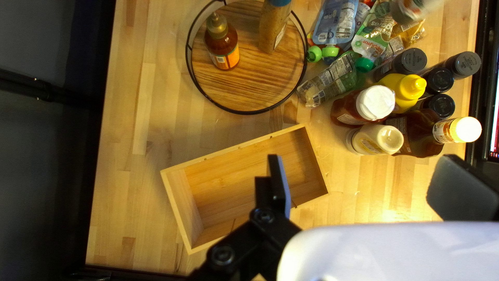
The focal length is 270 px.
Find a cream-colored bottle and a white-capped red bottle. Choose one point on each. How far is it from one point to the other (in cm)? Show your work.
Cream-colored bottle: at (376, 140), depth ≈ 43.4 cm
White-capped red bottle: at (372, 104), depth ≈ 42.2 cm
Offset across the image ≈ 5.7 cm
Depth offset = 43.4 − 42.2 = 1.2 cm
Straight-line distance = √(offset across the image² + depth offset²) = √(5.7² + 1.2²) = 5.8 cm
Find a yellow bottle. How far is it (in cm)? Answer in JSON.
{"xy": [400, 91], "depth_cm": 43.8}
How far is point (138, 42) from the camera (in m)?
0.582
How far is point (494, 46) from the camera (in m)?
0.553
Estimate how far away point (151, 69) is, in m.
0.581
